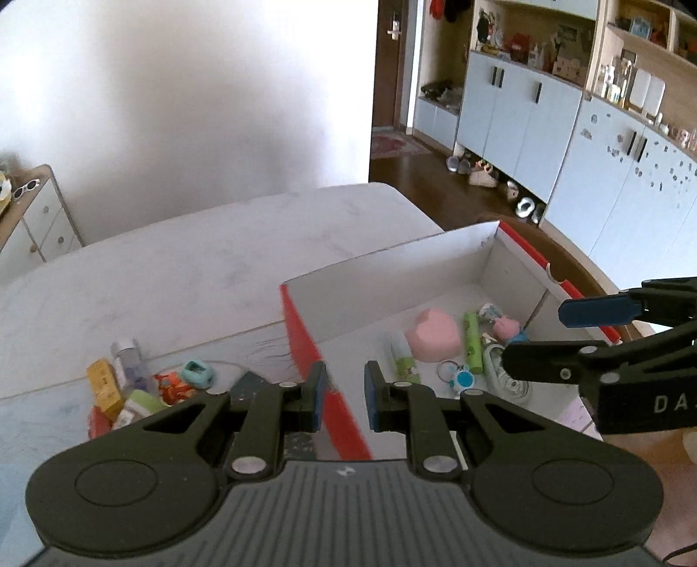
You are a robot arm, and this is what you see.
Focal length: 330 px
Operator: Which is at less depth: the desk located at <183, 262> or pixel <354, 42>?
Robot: desk located at <183, 262>
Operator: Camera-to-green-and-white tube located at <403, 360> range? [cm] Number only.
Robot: 31.2
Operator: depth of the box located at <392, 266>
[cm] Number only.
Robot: 31.8
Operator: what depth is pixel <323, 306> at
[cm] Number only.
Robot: 30.8
